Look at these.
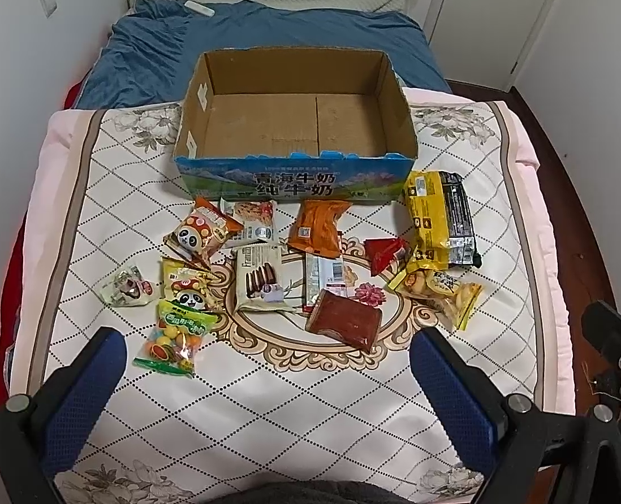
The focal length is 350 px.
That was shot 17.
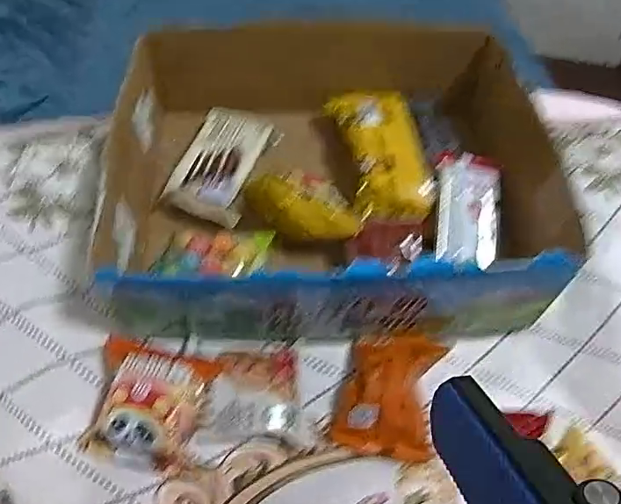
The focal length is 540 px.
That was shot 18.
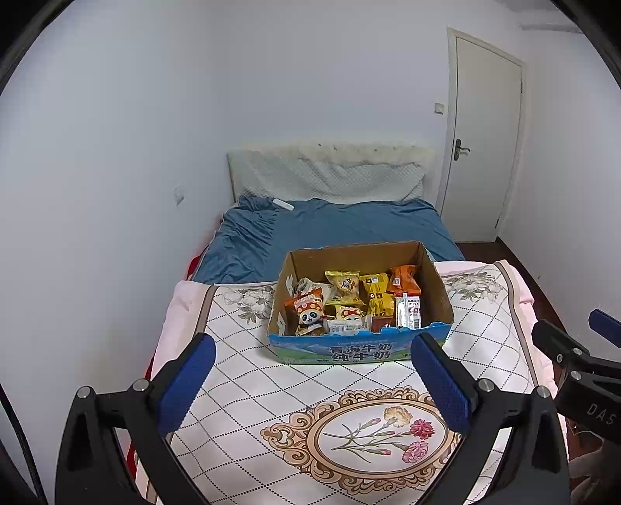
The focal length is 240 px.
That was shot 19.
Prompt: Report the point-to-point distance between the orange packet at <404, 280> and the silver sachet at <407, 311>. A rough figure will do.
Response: Around 3 in

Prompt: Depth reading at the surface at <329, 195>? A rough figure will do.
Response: Around 67 in

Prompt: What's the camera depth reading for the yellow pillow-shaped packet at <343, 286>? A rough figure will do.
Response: Around 21 in

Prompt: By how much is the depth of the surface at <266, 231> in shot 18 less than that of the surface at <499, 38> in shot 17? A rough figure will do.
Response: 50 in

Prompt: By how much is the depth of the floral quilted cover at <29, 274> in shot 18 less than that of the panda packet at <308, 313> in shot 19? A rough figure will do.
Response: 3 in

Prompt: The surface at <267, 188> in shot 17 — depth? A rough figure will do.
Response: Around 20 in

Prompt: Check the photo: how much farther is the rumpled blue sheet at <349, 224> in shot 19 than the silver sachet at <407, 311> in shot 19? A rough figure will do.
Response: Around 40 in

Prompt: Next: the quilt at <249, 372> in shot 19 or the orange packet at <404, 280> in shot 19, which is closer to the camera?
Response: The quilt

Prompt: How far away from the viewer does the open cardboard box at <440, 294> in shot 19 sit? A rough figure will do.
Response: Around 17 in

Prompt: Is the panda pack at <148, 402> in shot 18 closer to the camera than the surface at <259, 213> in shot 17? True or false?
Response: True

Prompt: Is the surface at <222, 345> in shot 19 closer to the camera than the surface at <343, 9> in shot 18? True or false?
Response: True

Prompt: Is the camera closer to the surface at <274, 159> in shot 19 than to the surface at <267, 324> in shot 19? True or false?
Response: False

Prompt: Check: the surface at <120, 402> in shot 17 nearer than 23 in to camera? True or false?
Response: True

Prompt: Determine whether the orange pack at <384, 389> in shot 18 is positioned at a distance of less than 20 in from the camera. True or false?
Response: True

